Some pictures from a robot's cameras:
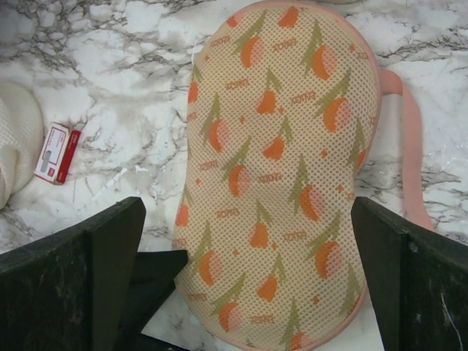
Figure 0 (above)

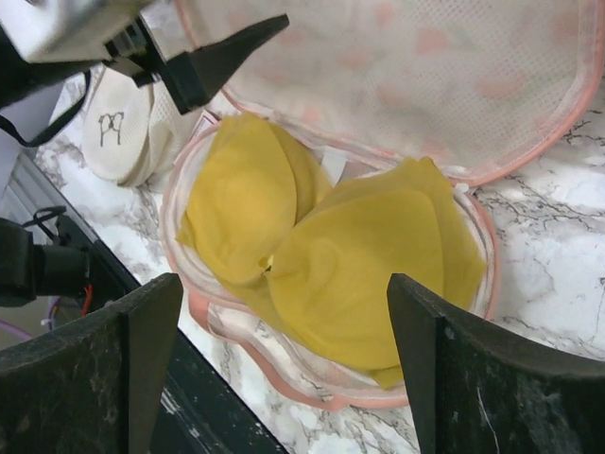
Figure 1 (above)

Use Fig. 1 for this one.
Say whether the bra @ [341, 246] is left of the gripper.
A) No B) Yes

A) No

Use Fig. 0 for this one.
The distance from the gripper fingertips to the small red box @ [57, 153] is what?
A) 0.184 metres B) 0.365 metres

B) 0.365 metres

